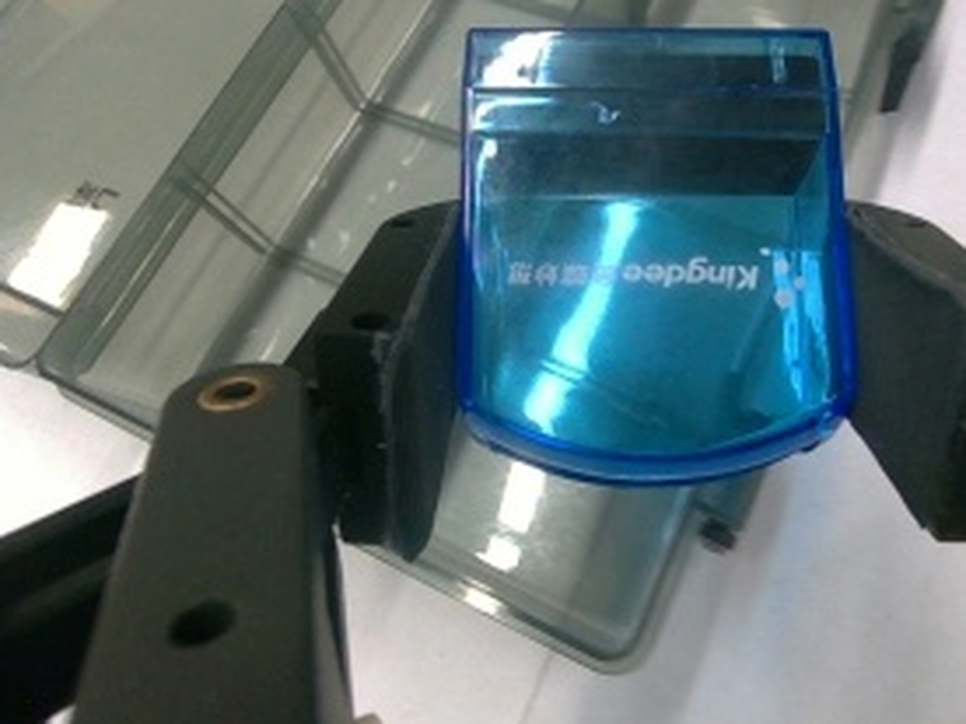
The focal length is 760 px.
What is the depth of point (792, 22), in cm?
20.9
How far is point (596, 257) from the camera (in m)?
0.101
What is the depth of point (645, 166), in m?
0.102
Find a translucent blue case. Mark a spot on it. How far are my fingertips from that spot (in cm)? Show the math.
Where the fingertips would meet: pixel (632, 296), depth ≈ 10.8 cm
Translucent blue case: pixel (656, 368), depth ≈ 9.7 cm
Ahead = object depth − fingertip depth = 9.7 − 10.8 = -1.1 cm
Right of the fingertips ≈ 0.3 cm
Down from the fingertips ≈ 1.0 cm
Straight-line distance = √(ahead² + right² + down²) = √((-1.1)² + 0.3² + 1.0²) = 1.5 cm
